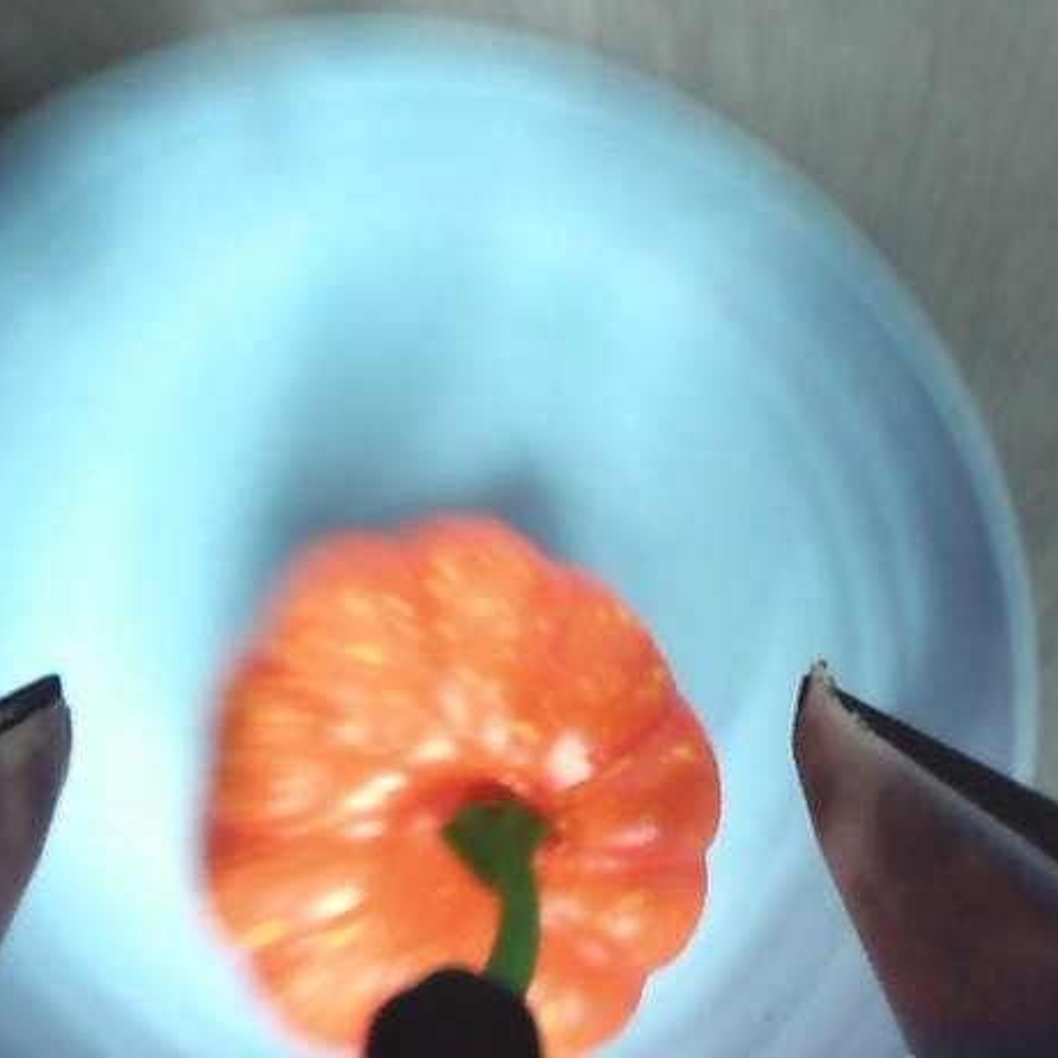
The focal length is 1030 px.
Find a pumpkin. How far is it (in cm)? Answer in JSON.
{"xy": [454, 760], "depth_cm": 13.4}
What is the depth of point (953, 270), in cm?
20.2
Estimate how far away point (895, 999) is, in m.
0.111
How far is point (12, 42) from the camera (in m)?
0.196
